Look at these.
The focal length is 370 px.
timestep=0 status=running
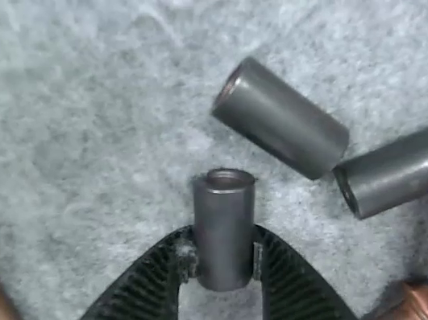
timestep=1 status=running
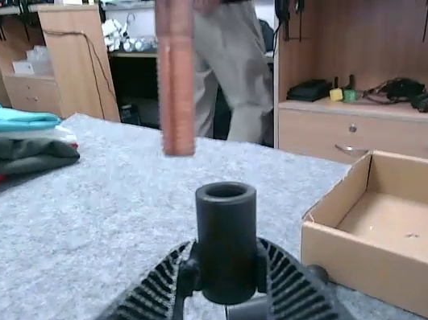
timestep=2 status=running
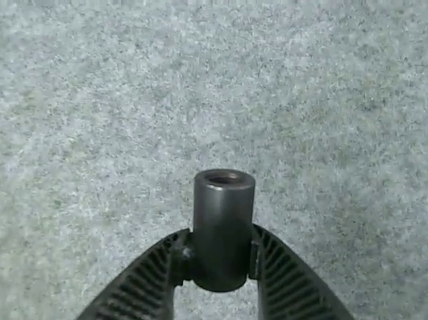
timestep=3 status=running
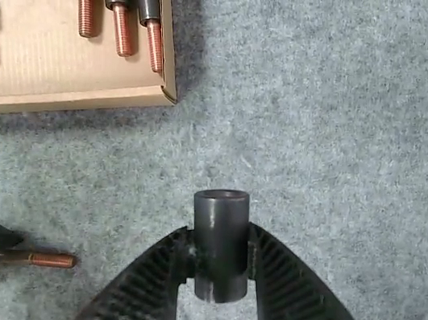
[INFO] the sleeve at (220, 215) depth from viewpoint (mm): 122
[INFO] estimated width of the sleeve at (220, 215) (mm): 18
